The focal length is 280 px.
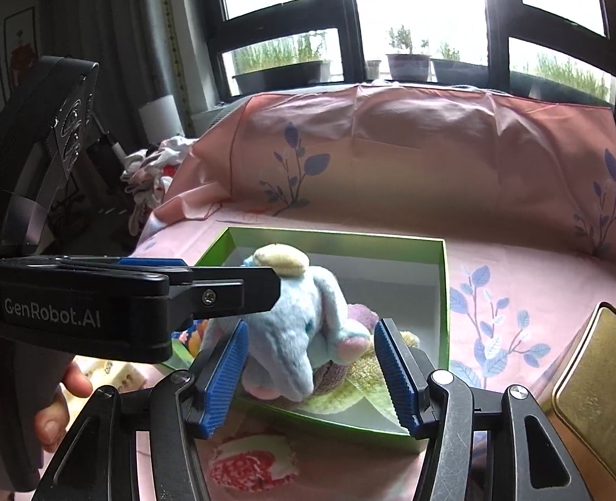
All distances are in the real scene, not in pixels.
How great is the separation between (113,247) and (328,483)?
5.485 feet

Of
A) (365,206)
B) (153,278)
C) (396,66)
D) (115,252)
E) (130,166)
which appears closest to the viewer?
(153,278)

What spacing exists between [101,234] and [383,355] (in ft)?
6.711

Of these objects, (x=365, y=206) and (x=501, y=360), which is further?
(x=365, y=206)

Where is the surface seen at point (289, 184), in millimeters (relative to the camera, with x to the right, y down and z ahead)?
(-36, -131, 535)

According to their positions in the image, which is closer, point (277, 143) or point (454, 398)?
point (454, 398)

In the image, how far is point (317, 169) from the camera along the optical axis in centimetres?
48.4

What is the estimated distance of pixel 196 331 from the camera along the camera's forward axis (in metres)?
0.247

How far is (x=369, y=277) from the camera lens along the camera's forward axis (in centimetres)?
32.9

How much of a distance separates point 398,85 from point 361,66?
0.636 m

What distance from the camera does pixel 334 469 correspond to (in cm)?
17.3

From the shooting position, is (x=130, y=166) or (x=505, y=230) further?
(x=130, y=166)

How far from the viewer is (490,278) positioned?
0.296m

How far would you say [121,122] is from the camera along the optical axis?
114.0 cm

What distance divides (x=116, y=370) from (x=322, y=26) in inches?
47.34

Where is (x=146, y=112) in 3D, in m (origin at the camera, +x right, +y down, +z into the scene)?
(-0.647, -0.552, 0.861)

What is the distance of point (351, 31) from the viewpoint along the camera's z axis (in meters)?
0.801

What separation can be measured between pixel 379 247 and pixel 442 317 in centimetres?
10.7

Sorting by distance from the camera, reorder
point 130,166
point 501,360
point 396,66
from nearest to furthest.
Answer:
point 501,360, point 130,166, point 396,66

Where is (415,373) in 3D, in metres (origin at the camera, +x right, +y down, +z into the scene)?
(0.035, 0.040, 0.078)

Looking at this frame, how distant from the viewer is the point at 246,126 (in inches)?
20.29

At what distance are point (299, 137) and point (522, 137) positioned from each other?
390mm

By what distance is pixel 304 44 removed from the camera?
3.078ft
